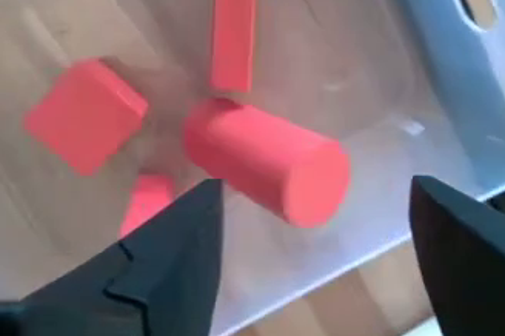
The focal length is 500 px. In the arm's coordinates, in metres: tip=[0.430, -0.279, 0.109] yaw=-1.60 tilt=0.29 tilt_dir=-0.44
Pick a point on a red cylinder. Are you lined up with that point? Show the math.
Red cylinder: pixel (265, 161)
Spot straight below the gripper: (292, 161)
Error right in the image ≈ -0.007 m
Error up in the image ≈ -0.001 m
Image right, in the arm's axes = (cos(yaw), sin(yaw)) = (cos(-1.60), sin(-1.60)) = (-0.029, -1.000)
Image up, in the arm's axes = (-sin(yaw), cos(yaw)) = (1.000, -0.029)
Move = error right * image right + error up * image up = -0.007 * (-0.029, -1.000) + (-0.001) * (1.000, -0.029) = (-0.001, 0.007) m
Target = tip + move = (0.430, -0.279) + (-0.001, 0.007) = (0.429, -0.272) m
Distance to move = sqrt((-0.001)^2 + 0.007^2) = 0.007 m
Lined up (within 0.02 m)? 0.007 < 0.02, so yes
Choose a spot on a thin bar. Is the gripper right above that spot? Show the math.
Thin bar: pixel (233, 0)
Spot straight below the gripper: (292, 161)
Error right in the image ≈ -0.017 m
Error up in the image ≈ 0.052 m
Image right, in the arm's axes = (cos(yaw), sin(yaw)) = (cos(-1.60), sin(-1.60)) = (-0.029, -1.000)
Image up, in the arm's axes = (-sin(yaw), cos(yaw)) = (1.000, -0.029)
Move = error right * image right + error up * image up = -0.017 * (-0.029, -1.000) + 0.052 * (1.000, -0.029) = (0.052, 0.015) m
Target = tip + move = (0.430, -0.279) + (0.052, 0.015) = (0.482, -0.264) m
Distance to move = sqrt(0.052^2 + 0.015^2) = 0.054 m
Lined up (within 0.02 m)? 0.054 >= 0.02, so no
